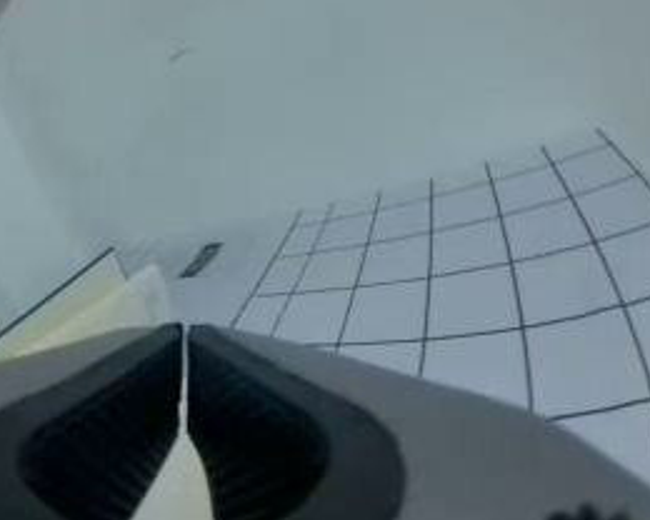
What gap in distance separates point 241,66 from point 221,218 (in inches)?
10.24

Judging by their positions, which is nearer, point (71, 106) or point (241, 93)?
point (241, 93)

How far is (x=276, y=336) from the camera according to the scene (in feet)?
1.173

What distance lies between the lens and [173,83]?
1.551 ft

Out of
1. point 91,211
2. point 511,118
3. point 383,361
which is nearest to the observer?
point 383,361

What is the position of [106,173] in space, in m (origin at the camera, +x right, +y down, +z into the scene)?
(-0.405, -0.146, 0.616)

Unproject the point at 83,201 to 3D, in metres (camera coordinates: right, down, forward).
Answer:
(-0.500, -0.101, 0.683)

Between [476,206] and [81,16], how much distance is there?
0.620 meters

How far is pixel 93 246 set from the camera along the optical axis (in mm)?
765

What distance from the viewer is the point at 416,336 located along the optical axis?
0.305 m

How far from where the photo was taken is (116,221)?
68.9 cm

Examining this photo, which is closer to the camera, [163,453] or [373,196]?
[163,453]

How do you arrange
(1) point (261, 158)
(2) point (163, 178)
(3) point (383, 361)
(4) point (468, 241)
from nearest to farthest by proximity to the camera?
(3) point (383, 361) < (4) point (468, 241) < (1) point (261, 158) < (2) point (163, 178)

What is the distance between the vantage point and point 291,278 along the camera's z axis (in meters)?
0.429

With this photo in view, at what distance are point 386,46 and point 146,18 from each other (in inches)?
13.24

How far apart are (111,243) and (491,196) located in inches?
27.90

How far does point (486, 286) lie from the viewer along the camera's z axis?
1.037 feet

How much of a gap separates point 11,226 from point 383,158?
0.789 m

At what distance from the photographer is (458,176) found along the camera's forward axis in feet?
1.520

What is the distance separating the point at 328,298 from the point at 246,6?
35.3 cm

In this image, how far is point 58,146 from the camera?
23.91 inches

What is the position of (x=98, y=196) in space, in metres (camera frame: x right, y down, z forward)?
(-0.446, -0.109, 0.660)

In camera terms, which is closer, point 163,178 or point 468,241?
point 468,241
